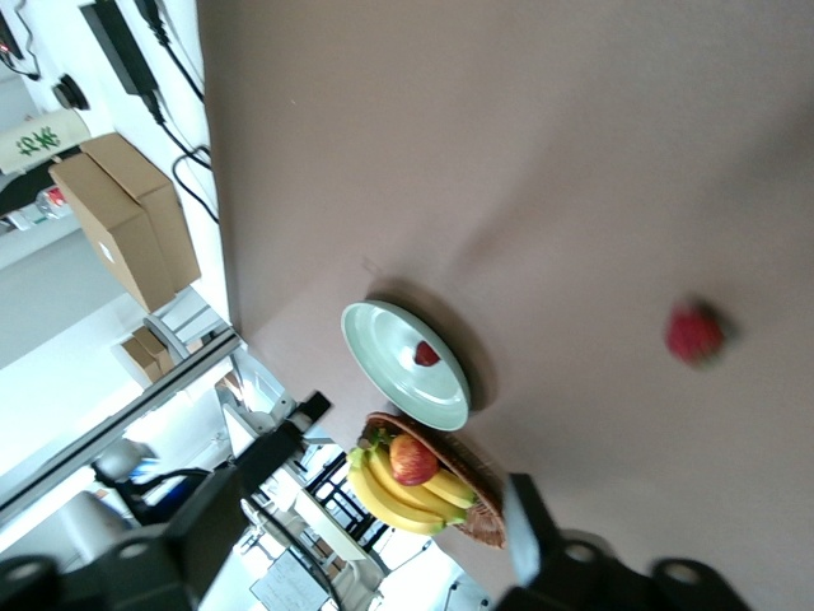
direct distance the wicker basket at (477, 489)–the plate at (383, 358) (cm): 21.8
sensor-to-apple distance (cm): 67.3
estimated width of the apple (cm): 7.0
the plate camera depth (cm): 63.3
